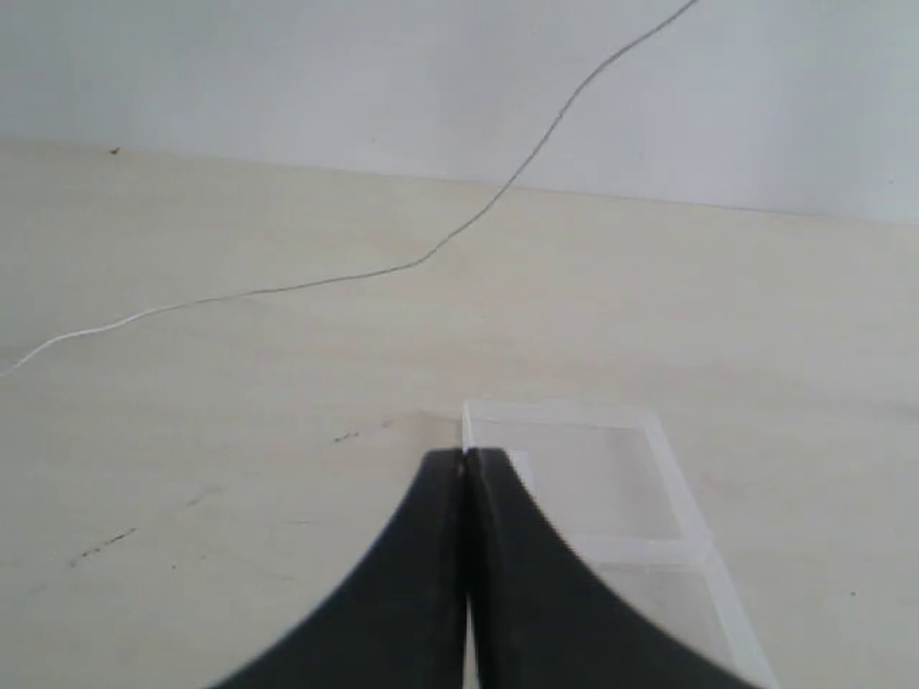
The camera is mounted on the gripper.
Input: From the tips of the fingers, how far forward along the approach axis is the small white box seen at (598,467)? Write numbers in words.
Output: two hundred twenty-seven millimetres
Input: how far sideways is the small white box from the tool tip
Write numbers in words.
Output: right seventy-four millimetres
